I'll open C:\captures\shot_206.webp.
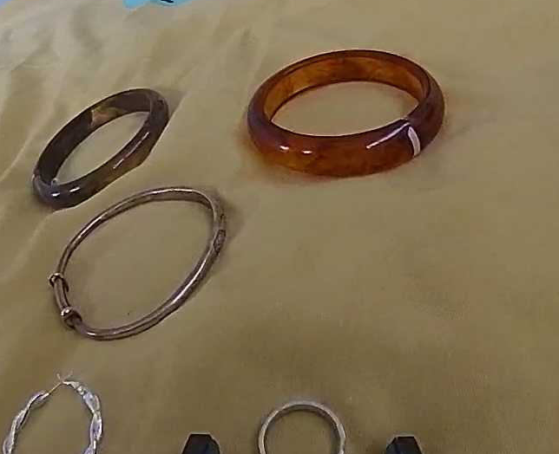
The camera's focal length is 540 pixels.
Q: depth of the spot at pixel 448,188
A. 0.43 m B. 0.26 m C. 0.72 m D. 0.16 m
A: D. 0.16 m
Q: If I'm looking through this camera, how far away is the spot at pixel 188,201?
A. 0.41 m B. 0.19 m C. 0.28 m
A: B. 0.19 m
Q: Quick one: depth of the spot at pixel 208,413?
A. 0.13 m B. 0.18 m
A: A. 0.13 m
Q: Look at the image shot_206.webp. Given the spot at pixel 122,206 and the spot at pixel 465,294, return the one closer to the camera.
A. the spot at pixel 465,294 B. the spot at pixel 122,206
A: A. the spot at pixel 465,294
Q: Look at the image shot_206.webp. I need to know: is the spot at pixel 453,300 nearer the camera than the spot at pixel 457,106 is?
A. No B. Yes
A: B. Yes
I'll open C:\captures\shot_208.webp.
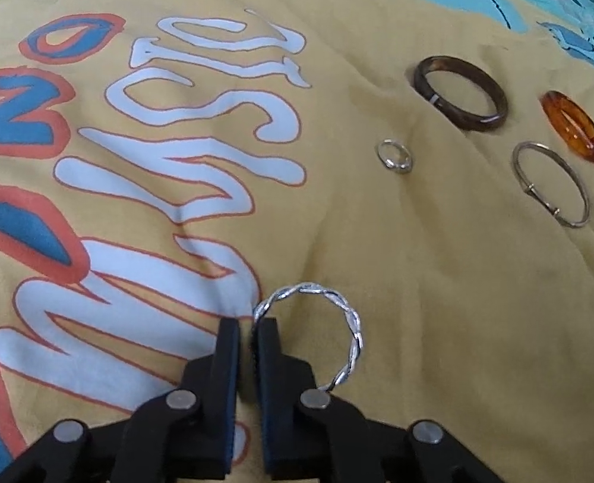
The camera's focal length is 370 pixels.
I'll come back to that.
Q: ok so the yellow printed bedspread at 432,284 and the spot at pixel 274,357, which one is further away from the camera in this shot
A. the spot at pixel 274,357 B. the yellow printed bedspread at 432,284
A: B. the yellow printed bedspread at 432,284
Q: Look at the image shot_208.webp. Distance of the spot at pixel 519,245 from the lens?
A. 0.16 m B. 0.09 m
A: A. 0.16 m
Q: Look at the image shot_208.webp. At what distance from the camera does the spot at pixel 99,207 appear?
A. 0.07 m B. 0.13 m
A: B. 0.13 m
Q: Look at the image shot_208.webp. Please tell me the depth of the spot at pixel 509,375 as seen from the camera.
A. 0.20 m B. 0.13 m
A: B. 0.13 m
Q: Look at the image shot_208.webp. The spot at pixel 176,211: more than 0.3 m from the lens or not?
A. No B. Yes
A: A. No
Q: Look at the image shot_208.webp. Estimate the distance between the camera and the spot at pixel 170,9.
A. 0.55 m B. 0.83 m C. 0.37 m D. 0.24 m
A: D. 0.24 m
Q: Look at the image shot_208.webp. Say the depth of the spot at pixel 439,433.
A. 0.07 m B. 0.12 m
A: A. 0.07 m
